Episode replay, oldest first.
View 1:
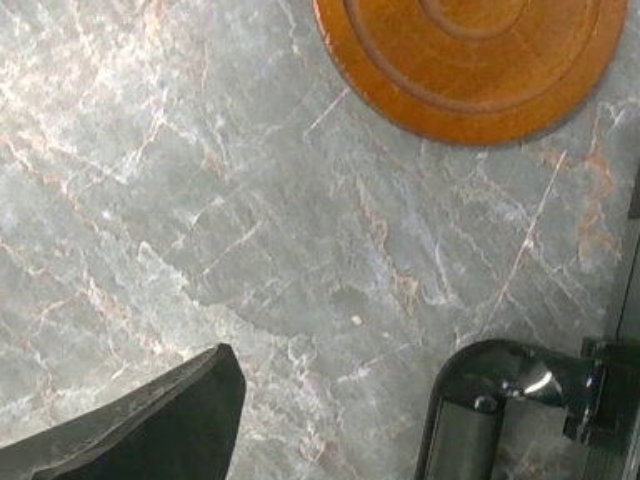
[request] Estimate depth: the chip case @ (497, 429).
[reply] 24.0 cm
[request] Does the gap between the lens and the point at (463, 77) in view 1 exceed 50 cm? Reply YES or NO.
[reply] NO
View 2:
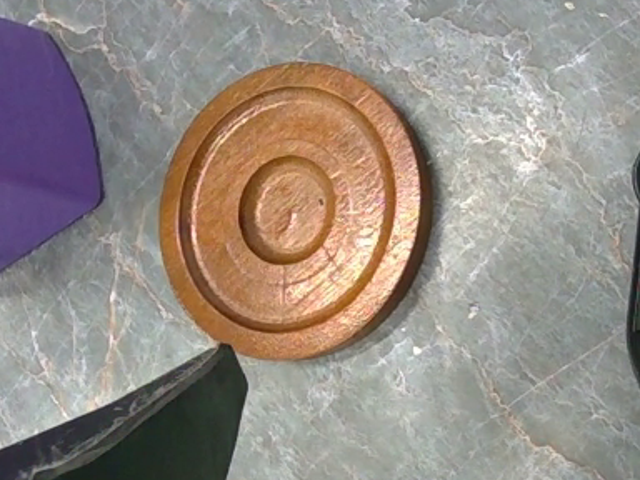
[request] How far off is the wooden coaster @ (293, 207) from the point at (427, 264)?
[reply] 5.6 cm
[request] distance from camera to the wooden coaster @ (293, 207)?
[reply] 27.5 cm
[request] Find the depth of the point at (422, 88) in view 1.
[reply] 24.5 cm
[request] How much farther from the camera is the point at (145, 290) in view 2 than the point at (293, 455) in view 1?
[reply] 4.7 cm
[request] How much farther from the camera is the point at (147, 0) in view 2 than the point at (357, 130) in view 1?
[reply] 7.5 cm
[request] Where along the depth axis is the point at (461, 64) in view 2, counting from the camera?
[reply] 25.5 cm
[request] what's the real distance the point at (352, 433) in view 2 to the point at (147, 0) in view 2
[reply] 20.5 cm
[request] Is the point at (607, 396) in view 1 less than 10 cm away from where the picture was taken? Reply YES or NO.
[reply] NO
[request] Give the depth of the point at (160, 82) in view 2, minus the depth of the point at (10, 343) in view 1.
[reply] 6.0 cm
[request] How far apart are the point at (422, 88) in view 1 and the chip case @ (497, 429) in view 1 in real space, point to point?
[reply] 11.9 cm
